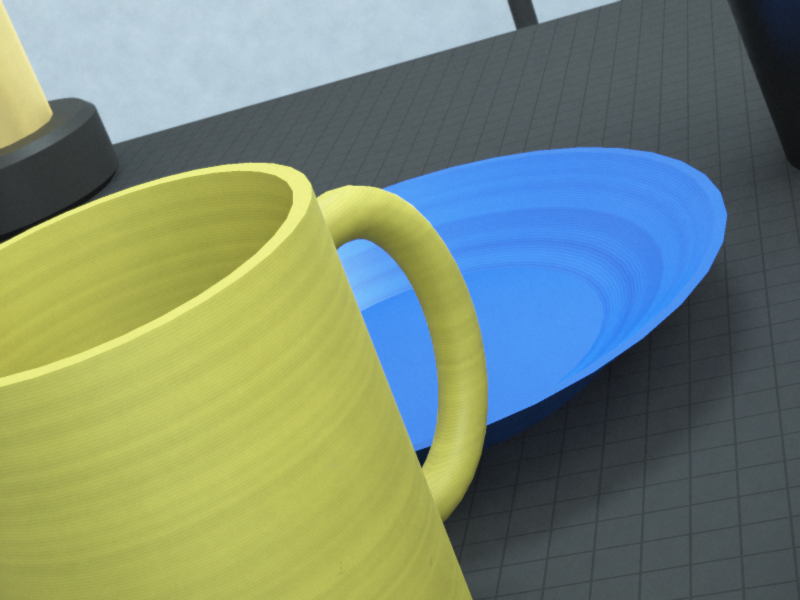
the point at (695, 577) depth (cm): 27.6
which nearer the mug at (226, 399) or the point at (473, 294): mug at (226, 399)
the point at (298, 386) vs the point at (428, 340) nearer: point at (298, 386)
the point at (330, 420) z-depth (cm): 21.6
